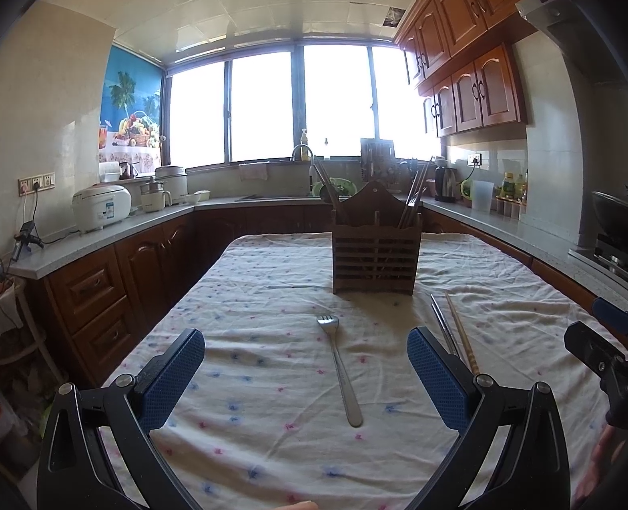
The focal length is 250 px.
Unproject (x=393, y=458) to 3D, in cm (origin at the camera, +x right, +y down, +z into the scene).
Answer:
(6.4, 15.7, 13.5)

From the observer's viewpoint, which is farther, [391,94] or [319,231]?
[391,94]

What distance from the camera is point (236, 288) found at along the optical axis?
426 mm

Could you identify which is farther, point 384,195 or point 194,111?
point 194,111

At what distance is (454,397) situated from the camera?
62mm

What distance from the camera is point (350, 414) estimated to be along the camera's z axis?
18.3 centimetres

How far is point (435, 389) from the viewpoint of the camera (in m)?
0.076

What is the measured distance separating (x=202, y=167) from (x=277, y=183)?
0.767 m

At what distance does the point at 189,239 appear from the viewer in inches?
54.39

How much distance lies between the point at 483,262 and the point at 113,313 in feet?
4.142

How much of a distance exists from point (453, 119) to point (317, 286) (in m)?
1.522

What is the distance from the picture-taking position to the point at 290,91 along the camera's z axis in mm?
1823

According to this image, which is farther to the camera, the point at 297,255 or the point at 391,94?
the point at 391,94

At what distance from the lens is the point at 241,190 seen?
1900 millimetres

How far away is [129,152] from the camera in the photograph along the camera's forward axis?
1434 millimetres

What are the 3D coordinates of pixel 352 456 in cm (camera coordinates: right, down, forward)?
(3.2, 15.4, 14.1)

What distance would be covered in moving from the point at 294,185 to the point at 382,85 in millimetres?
1247

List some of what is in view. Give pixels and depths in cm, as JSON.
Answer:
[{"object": "steel fork", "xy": [340, 369], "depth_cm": 24.1}, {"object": "rice cooker", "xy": [100, 203], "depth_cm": 82.7}, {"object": "slatted wooden utensil holder", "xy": [376, 255], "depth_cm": 38.5}, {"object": "table", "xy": [495, 283], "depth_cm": 40.7}]
